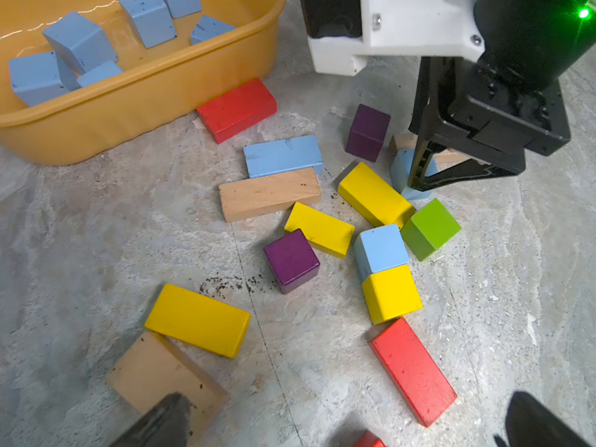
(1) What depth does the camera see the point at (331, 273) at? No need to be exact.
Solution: 25 cm
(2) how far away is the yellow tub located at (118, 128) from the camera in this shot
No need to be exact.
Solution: 26 cm
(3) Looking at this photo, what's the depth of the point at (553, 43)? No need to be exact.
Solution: 12 cm
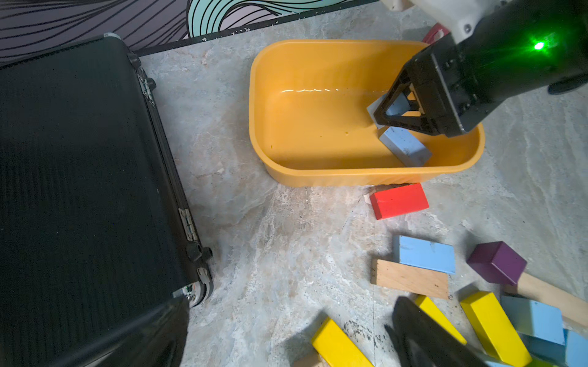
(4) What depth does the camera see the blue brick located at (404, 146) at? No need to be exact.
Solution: 26 cm
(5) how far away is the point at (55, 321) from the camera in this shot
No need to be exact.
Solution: 15 cm
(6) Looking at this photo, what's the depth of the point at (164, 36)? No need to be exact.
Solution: 34 cm
